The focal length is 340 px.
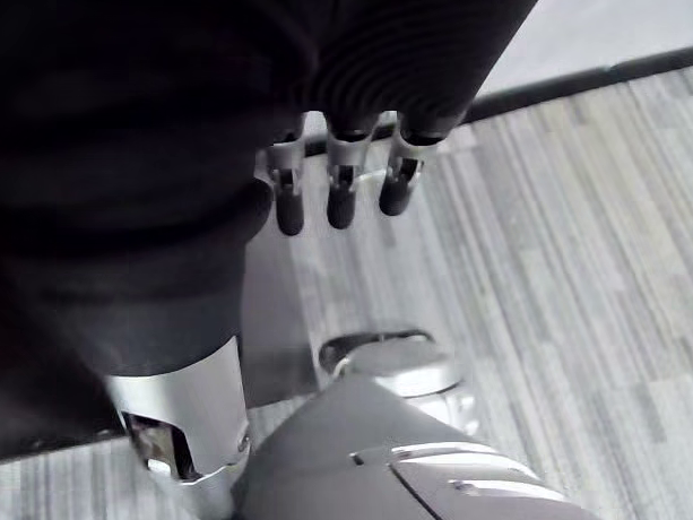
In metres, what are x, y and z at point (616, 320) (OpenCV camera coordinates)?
(0.444, 0.100, 0.570)

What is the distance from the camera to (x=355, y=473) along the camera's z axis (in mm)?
118

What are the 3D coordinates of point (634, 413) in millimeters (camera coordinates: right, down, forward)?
(445, 237, 529)

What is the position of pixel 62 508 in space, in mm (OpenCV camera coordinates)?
(-468, 410, 531)

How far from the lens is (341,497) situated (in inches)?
4.17

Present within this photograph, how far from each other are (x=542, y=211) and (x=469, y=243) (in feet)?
0.480

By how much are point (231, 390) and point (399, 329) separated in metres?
0.546

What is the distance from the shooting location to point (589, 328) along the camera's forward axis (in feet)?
1.870

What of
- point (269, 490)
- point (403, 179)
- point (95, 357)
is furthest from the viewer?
point (403, 179)

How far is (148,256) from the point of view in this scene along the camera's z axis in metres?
0.048

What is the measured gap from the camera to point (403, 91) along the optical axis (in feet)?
0.267

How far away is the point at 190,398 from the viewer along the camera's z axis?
0.063 m

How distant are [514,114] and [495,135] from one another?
0.062m

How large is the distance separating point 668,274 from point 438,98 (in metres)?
0.726

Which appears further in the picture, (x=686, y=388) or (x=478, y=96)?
(x=478, y=96)

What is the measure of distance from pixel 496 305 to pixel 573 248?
0.175m

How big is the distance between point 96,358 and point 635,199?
0.818m

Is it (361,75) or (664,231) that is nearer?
(361,75)

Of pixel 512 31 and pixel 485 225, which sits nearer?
pixel 512 31

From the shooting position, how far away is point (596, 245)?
2.006ft

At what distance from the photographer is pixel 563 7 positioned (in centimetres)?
57.7

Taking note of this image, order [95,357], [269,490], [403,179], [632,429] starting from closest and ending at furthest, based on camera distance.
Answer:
[95,357] < [269,490] < [403,179] < [632,429]

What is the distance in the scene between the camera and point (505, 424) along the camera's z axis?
0.537 m
